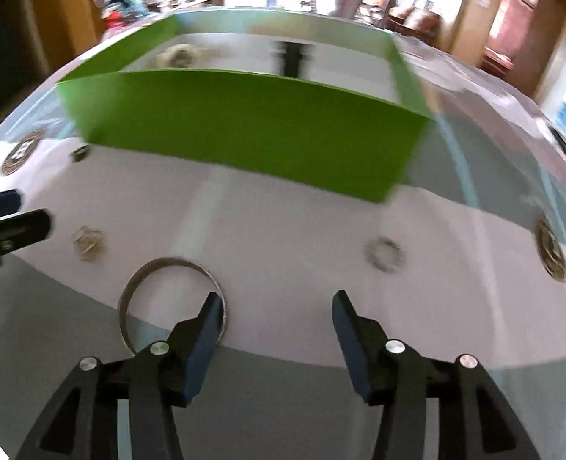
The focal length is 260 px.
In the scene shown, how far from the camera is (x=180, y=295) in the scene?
127 millimetres

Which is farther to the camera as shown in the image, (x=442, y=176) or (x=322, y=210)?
(x=442, y=176)

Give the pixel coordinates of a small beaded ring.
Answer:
(384, 252)

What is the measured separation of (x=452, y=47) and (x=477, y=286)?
7.325 feet

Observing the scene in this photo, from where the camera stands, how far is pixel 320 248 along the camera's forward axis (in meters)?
0.149

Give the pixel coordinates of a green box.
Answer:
(240, 125)

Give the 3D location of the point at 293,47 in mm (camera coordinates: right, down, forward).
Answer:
(7, -114, 133)

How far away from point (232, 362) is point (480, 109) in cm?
44.1

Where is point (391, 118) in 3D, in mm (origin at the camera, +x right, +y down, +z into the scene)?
(54, -55, 113)

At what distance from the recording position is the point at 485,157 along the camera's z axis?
0.223 metres

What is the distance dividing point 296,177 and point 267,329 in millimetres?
96

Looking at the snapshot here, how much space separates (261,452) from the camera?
8.8cm

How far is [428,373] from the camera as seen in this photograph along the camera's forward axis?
6.8 centimetres

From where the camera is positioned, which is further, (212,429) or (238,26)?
(238,26)

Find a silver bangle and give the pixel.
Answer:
(172, 290)

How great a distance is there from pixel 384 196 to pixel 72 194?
234mm

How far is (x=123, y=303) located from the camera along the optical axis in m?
0.121

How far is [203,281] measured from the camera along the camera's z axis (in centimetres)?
13.3

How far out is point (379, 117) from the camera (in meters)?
0.115

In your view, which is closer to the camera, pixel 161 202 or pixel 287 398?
pixel 287 398
